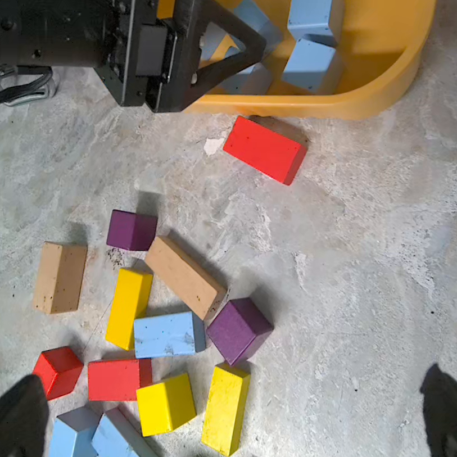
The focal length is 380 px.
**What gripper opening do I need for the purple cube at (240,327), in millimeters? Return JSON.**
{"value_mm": 37}

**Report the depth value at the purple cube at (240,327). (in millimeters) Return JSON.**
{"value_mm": 254}

